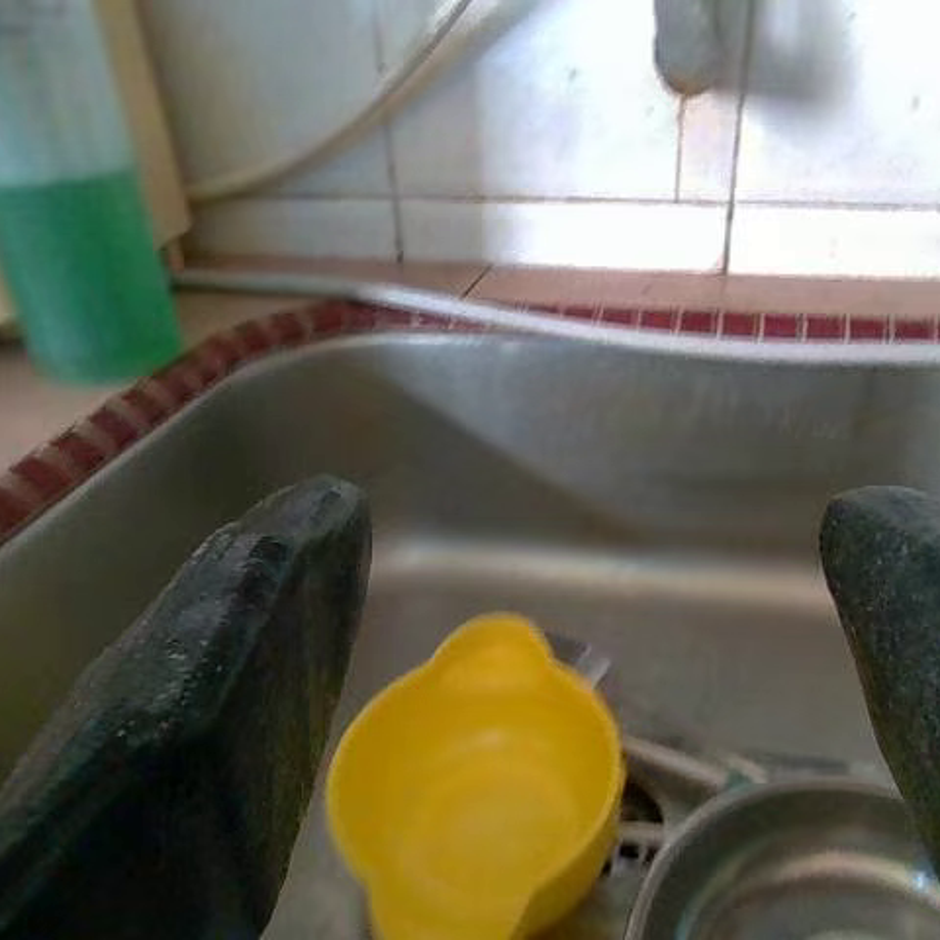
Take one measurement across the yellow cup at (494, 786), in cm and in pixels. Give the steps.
True size ≈ 10.5 cm
Opposite edges: (363, 894), (603, 698)
Size in pixels = √((603 - 363)² + (894 - 698)²) = 310 px
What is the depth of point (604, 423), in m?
0.38
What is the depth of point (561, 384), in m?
0.38
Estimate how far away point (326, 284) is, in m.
0.40
